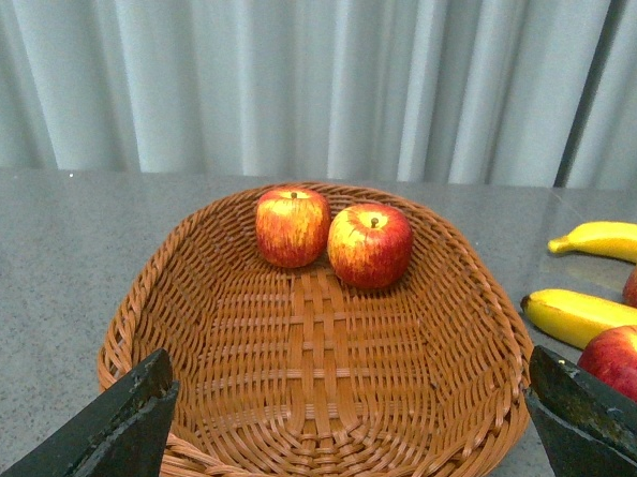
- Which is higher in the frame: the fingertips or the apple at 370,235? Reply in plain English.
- The apple at 370,235 is higher in the frame.
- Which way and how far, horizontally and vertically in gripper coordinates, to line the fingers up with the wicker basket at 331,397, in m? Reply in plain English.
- The in-plane displacement from the gripper axis to the wicker basket at 331,397 amounts to 0.009 m to the right and 0.139 m down.
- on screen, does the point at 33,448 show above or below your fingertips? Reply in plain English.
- In the shot, the point at 33,448 is below the fingertips.
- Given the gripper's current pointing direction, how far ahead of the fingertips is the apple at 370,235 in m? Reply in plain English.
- Depth-wise, along the approach, the apple at 370,235 lies in front of the fingers by 0.222 m.
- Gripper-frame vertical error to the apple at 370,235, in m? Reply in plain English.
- The TCP, moving up or down in the gripper's frame to center on the apple at 370,235, needs to go 0.078 m down.
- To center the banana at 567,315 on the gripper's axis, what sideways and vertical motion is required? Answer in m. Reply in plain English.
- The sideways and vertical offset from the gripper's axis to the banana at 567,315 is 0.193 m to the right and 0.128 m down.
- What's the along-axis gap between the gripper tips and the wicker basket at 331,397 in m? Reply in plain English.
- Measured along the approach axis, the fingertips are short of the wicker basket by 0.114 m.
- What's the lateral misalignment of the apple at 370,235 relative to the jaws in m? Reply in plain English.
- The side-to-side move that centers the gripper on the apple at 370,235 is 0.043 m to the right.
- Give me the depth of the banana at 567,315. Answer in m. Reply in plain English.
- From where the picture was taken, the banana at 567,315 is about 0.325 m away.
